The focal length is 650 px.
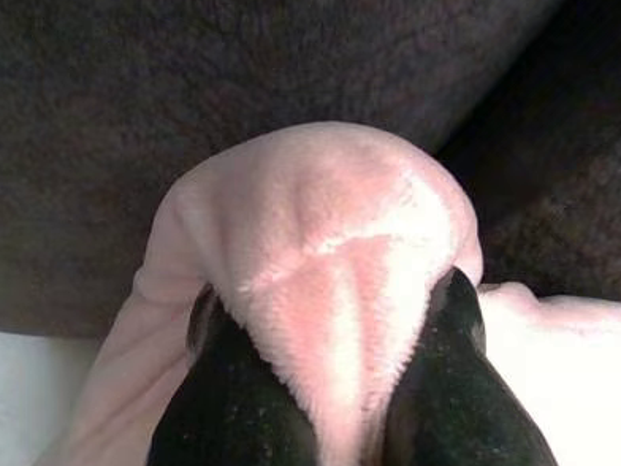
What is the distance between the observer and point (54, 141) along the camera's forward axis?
0.13m

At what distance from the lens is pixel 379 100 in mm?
123

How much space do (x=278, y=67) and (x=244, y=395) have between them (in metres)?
0.06

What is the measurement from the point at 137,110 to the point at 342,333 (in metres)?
0.07

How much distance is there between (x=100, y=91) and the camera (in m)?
0.11

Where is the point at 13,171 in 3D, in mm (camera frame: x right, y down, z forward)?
(-66, -14, 139)

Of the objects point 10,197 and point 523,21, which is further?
point 10,197

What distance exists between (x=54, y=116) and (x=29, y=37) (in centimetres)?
2.1

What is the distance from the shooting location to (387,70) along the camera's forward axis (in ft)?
0.37

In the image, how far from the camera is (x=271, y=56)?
0.10m

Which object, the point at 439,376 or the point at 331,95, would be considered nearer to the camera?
the point at 439,376

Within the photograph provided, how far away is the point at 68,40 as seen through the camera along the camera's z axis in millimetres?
102

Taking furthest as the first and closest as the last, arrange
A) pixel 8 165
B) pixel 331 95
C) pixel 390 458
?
pixel 8 165, pixel 331 95, pixel 390 458

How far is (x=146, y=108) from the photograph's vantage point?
0.12 metres

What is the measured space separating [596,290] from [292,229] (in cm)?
10.1

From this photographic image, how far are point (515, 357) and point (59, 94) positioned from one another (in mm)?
101

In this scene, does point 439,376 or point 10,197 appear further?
point 10,197

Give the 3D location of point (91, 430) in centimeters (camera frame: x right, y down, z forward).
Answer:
(-4.6, 4.2, 13.1)

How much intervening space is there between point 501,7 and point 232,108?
0.166 ft

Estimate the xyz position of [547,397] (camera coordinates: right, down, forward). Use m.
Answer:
(0.046, 0.032, 0.126)

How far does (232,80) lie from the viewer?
10.9 centimetres

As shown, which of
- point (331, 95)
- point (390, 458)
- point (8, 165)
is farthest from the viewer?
point (8, 165)

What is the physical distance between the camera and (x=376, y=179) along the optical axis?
0.08m
